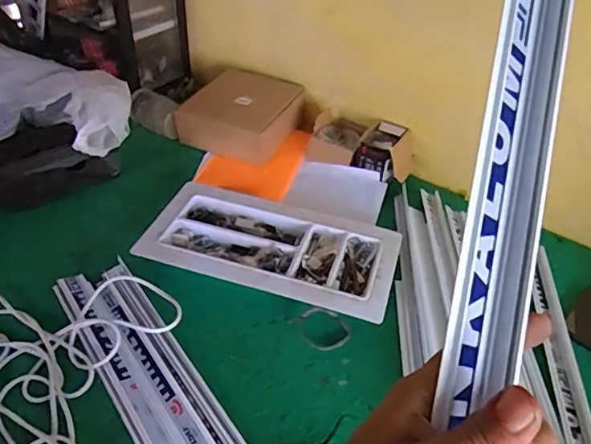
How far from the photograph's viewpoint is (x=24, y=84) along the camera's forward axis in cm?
107.7

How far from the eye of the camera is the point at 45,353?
850 millimetres

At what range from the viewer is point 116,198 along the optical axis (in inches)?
43.31

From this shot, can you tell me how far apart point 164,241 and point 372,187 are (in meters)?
0.499

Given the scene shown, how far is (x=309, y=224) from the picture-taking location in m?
1.091

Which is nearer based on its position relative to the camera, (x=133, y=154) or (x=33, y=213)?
(x=33, y=213)

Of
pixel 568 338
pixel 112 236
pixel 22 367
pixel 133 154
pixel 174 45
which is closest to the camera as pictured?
pixel 22 367

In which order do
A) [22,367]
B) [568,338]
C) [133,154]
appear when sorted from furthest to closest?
[133,154], [568,338], [22,367]

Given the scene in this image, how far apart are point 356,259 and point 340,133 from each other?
0.406 meters

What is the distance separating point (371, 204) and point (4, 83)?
81.6 cm

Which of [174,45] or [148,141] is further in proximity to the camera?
[174,45]

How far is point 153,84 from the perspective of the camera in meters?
1.458

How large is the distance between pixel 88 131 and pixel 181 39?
2.092 ft

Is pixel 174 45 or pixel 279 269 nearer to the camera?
pixel 279 269

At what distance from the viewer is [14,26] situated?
4.029 ft

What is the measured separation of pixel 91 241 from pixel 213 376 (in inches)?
15.03

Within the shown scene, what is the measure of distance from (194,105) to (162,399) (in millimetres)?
749

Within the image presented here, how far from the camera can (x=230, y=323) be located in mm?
934

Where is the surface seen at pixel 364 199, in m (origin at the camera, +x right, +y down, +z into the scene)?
(0.160, -0.051, 1.189)

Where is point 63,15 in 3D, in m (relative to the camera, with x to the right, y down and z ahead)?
(-0.618, -0.547, 1.373)

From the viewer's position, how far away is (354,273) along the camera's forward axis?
40.55 inches

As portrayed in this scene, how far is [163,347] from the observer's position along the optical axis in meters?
0.855

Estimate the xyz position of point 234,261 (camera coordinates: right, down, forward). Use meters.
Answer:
(-0.118, 0.077, 1.006)
